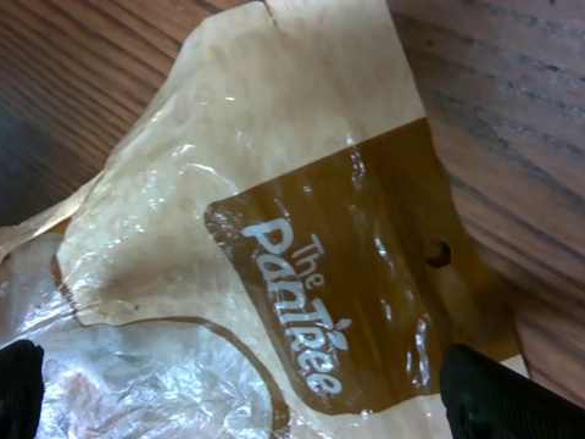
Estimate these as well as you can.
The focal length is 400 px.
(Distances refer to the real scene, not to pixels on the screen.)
- measured distance point x=456, y=190 to point x=159, y=356: 10 cm
- point x=71, y=271 distance from lens: 11 cm
- measured depth of point x=330, y=161: 10 cm
- distance from camera to point x=302, y=272: 10 cm
- measured depth of point x=456, y=190: 11 cm
- point x=365, y=188 or point x=159, y=356 in front: point x=365, y=188
- estimated depth of point x=468, y=240: 11 cm
